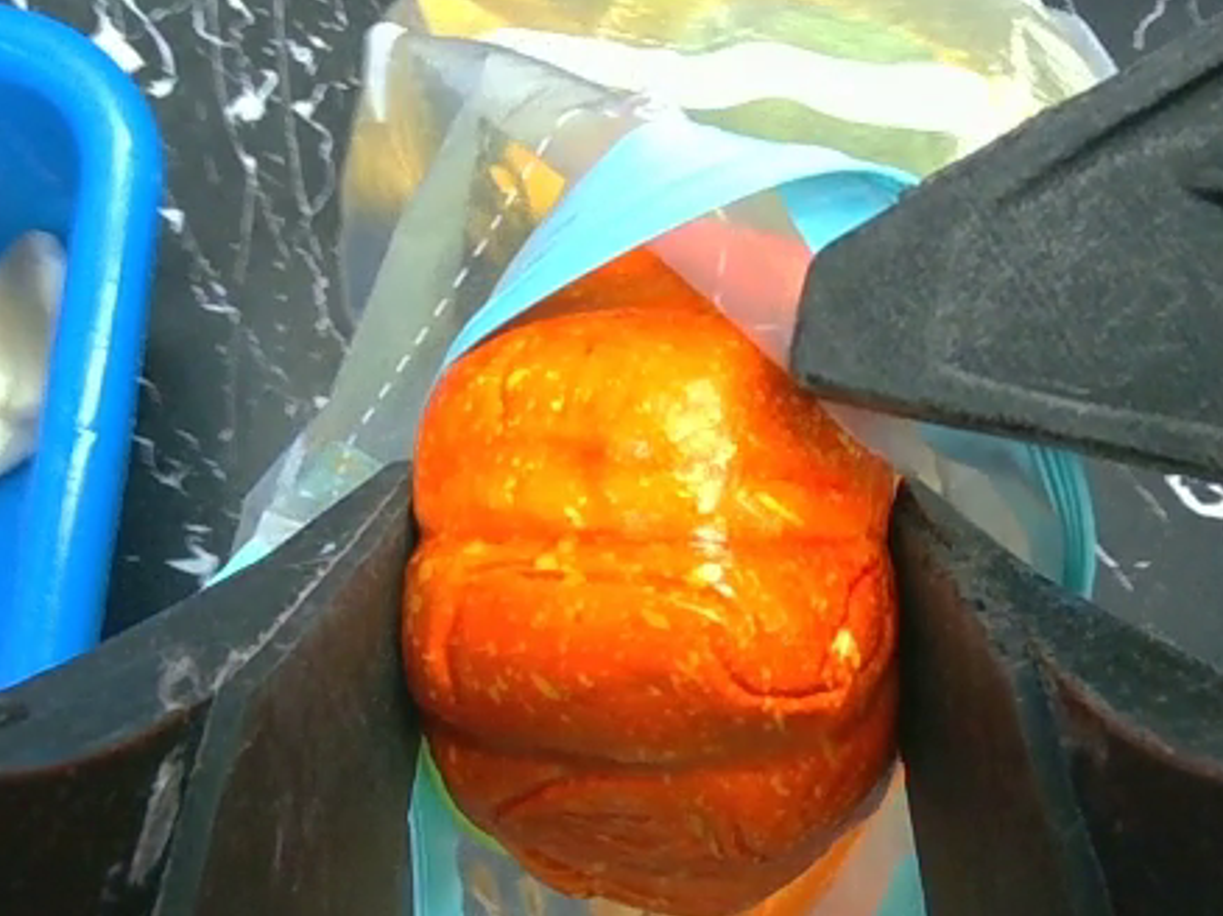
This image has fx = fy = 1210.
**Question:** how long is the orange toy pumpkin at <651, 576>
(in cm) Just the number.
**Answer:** 6.7

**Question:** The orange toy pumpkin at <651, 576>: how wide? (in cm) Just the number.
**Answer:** 4.8

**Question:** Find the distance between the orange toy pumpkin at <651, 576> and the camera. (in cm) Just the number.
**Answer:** 11.0

